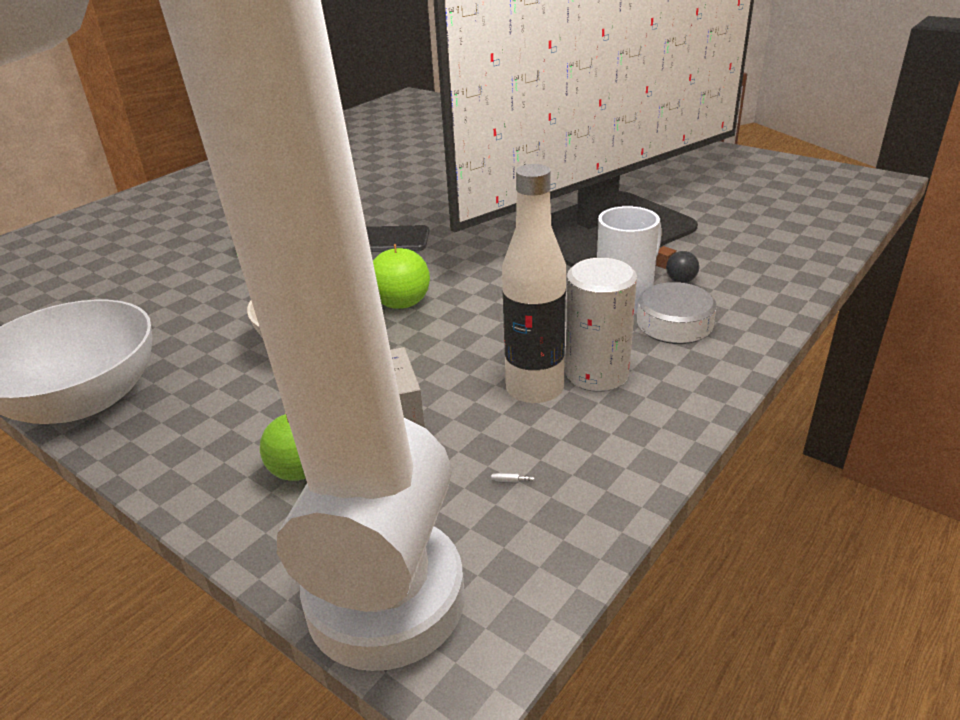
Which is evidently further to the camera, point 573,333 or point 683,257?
point 683,257

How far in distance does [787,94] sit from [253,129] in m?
4.190

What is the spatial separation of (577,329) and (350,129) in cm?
96.1

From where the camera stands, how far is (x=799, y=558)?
172.0 centimetres

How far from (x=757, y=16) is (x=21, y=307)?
3.900m

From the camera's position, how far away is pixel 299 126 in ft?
1.133

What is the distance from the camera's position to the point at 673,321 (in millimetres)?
820

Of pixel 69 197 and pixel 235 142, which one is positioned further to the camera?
pixel 69 197

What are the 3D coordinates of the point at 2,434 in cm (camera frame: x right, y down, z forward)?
(-139.6, 21.8, 222.9)

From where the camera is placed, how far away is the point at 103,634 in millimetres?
1639

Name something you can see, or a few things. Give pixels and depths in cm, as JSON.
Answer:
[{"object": "ball", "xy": [682, 267], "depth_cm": 92.4}, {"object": "bowl", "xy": [70, 359], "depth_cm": 84.5}]

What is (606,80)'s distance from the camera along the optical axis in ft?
3.123

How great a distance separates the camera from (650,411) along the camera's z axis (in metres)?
0.745

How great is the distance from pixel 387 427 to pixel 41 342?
575 mm

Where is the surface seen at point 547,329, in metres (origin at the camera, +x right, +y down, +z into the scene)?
(0.064, -0.029, 0.718)

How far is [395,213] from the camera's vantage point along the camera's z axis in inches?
46.06

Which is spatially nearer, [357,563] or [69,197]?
[357,563]

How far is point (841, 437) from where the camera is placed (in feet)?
6.237
